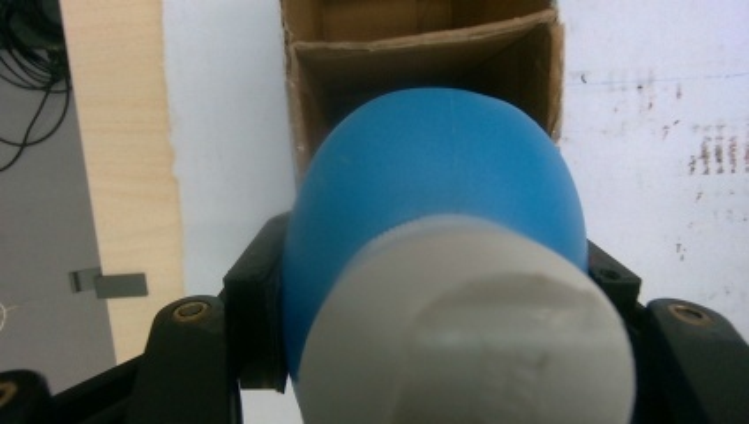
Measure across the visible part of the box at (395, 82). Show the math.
Physical size ≈ 9.9 cm
Endpoints: (289, 90), (560, 72)
Apparent size = √((560 - 289)² + (90 - 72)²) = 272 px
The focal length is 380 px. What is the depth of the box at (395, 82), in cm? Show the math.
Distance from the camera = focal length · physical size / apparent size = 380 · 9.9 / 272 = 13.8 cm
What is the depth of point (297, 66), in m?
0.14
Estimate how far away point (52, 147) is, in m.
0.98
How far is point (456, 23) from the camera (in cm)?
28.1
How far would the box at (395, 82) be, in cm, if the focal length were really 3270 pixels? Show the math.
Distance from the camera = focal length · physical size / apparent size = 3270 · 9.9 / 272 = 119.0 cm
